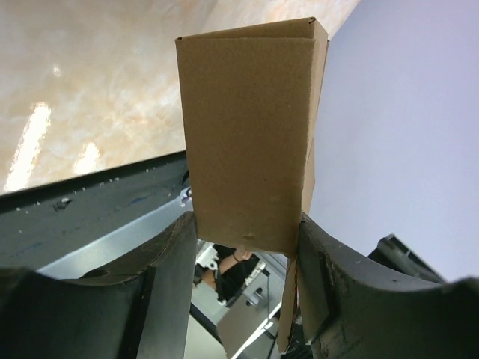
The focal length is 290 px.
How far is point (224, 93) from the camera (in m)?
0.108
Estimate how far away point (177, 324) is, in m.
0.095
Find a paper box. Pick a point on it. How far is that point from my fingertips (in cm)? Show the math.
Where the fingertips would meet: pixel (245, 217), depth ≈ 14.9 cm
Paper box: pixel (251, 78), depth ≈ 10.3 cm
Ahead = object depth - fingertip depth = 10.3 - 14.9 = -4.6 cm
Right of the fingertips ≈ 0.2 cm
Down from the fingertips ≈ -5.5 cm
Distance = sqrt(ahead^2 + right^2 + down^2) = sqrt((-4.6)^2 + 0.2^2 + (-5.5)^2) = 7.2 cm
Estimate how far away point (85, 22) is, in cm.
16.9
